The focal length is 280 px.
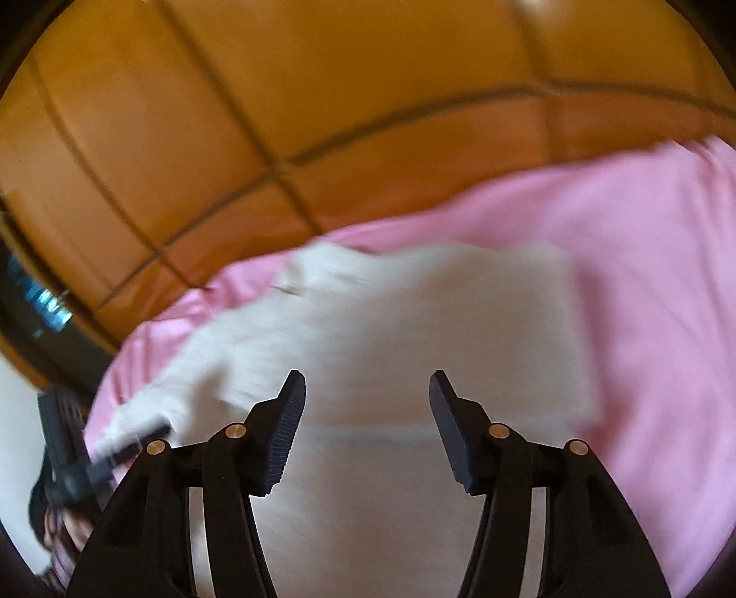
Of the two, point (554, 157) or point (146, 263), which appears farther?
point (146, 263)

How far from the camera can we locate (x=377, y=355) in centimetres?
26.8

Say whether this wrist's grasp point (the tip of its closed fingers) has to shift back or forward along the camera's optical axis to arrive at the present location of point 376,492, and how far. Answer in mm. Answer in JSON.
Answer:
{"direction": "forward", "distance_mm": 70}

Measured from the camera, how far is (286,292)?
34.7cm

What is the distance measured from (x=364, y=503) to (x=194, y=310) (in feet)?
1.666

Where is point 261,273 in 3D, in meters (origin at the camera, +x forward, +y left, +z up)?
(0.477, 0.188, 0.064)

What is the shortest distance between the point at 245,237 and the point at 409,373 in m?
0.420

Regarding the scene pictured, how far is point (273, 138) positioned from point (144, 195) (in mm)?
319

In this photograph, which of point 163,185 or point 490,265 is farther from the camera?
point 163,185

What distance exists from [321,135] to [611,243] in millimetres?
396

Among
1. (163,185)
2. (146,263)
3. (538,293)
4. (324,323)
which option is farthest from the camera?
(146,263)

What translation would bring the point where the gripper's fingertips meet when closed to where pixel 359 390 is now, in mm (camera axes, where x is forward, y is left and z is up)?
(126, 11, -36)

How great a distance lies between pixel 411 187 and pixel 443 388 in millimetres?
373

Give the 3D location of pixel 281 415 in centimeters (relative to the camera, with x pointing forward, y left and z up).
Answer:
(9.3, 3.1, -3.7)

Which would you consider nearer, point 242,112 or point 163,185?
point 242,112

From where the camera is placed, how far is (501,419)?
19.4 centimetres

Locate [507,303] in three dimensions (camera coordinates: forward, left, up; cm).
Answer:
(25.0, -13.0, 0.6)

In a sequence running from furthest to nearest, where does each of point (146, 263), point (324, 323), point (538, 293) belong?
point (146, 263)
point (324, 323)
point (538, 293)

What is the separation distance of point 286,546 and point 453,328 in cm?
26.7

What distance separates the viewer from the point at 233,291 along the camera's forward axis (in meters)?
0.484

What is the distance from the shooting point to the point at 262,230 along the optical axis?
490 mm

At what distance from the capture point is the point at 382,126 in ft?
1.103

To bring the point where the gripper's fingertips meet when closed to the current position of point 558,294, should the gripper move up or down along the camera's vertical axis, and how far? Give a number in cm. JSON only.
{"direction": "up", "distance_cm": 5.1}

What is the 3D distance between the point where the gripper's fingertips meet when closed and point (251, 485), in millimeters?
73

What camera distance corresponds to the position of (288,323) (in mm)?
318

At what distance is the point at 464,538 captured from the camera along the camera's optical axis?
0.151 m

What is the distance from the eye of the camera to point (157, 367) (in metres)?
0.475
